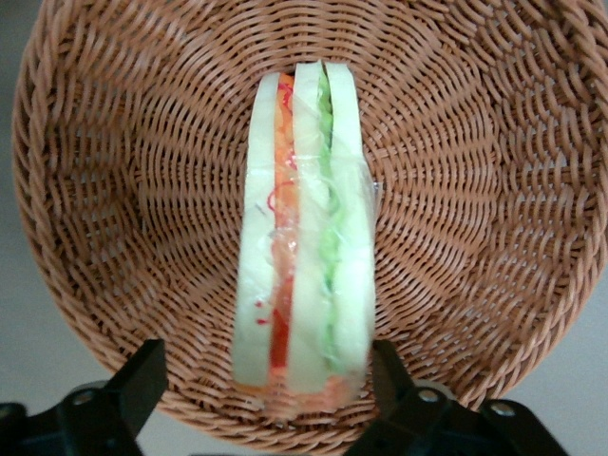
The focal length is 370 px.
Operator: Is pixel x=455, y=186 less than 40 centimetres out from the lens? Reply YES or NO.
Robot: YES.
Operator: Where along the depth axis is the basket at x=455, y=190, counting from the camera?
Robot: Depth: 21.7 centimetres.
Operator: Estimate the distance from the camera to the sandwich at x=304, y=237.
Robot: Maybe 15.4 centimetres.
Operator: What depth would a depth sensor at the camera report for pixel x=103, y=369?
Robot: About 25.4 centimetres from the camera.
Operator: Could you check if pixel x=172, y=115 is closer to the camera than 50 centimetres? Reply YES or NO.
Robot: YES.
